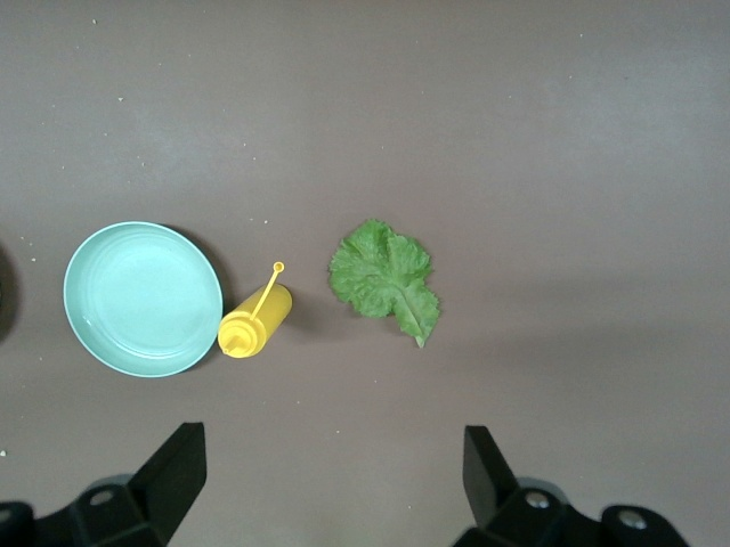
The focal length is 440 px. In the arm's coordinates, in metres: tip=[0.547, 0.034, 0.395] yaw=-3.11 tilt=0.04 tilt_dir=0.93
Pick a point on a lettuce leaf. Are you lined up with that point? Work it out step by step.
Lettuce leaf: pixel (386, 279)
Where the gripper would land: (364, 277)
Gap right in the image ≈ 0.026 m
Gap up in the image ≈ -0.003 m
Image right, in the arm's axes = (cos(yaw), sin(yaw)) = (cos(-3.11), sin(-3.11)) = (-1.000, -0.032)
Image up, in the arm's axes = (-sin(yaw), cos(yaw)) = (0.032, -1.000)
Move = gap right × image right + gap up × image up = 0.026 × (-1.000, -0.032) + (-0.003) × (0.032, -1.000) = (-0.026, 0.002) m
Goal = tip + move = (0.547, 0.034) + (-0.026, 0.002) = (0.521, 0.036) m
Distance to move = √((-0.026)² + 0.002²) = 0.026 m
Lined up (within 0.02 m)? 0.026 ≥ 0.02, so no
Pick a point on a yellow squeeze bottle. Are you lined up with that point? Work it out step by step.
Yellow squeeze bottle: pixel (256, 324)
Where the gripper would land: (364, 277)
Gap right in the image ≈ -0.100 m
Gap up in the image ≈ -0.023 m
Image right, in the arm's axes = (cos(yaw), sin(yaw)) = (cos(-3.11), sin(-3.11)) = (-1.000, -0.032)
Image up, in the arm's axes = (-sin(yaw), cos(yaw)) = (0.032, -1.000)
Move = gap right × image right + gap up × image up = -0.100 × (-1.000, -0.032) + (-0.023) × (0.032, -1.000) = (0.099, 0.026) m
Goal = tip + move = (0.547, 0.034) + (0.099, 0.026) = (0.646, 0.060) m
Distance to move = √(0.099² + 0.026²) = 0.102 m
Lined up (within 0.02 m)? 0.102 ≥ 0.02, so no
